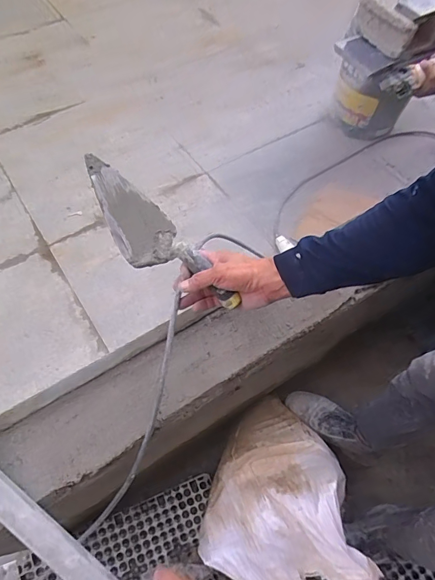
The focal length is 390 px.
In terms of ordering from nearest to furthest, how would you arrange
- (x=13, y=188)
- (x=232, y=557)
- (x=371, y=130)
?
(x=232, y=557), (x=13, y=188), (x=371, y=130)

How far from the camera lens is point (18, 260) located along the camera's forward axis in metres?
1.248

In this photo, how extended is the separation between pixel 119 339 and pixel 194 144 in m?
0.877

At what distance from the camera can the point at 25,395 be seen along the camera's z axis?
100.4cm

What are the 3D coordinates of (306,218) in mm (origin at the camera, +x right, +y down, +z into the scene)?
(301, -242, 1394)

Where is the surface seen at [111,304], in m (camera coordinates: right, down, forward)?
(-0.325, 0.044, 1.167)

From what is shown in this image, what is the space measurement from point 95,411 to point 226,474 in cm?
47.6

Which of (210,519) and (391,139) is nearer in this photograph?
(210,519)

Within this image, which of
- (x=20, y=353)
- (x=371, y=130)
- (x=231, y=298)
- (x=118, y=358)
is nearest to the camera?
(x=231, y=298)

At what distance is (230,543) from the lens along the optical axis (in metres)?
0.833

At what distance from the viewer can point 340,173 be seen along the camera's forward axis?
1519 millimetres

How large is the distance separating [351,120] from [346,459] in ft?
4.030

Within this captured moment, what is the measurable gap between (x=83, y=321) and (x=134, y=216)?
614 millimetres

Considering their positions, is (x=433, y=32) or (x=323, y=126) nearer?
(x=433, y=32)

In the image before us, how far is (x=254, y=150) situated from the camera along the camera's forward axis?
1576 millimetres

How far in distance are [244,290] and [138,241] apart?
185 millimetres

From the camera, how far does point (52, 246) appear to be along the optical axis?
1266 millimetres

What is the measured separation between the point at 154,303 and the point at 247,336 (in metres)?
0.536

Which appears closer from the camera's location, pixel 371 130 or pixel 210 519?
pixel 210 519

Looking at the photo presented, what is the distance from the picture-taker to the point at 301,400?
3.781ft

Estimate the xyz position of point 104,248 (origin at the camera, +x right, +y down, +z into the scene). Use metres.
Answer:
(-0.369, -0.133, 1.256)

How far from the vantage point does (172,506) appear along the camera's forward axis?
3.260ft

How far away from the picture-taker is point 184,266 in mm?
597
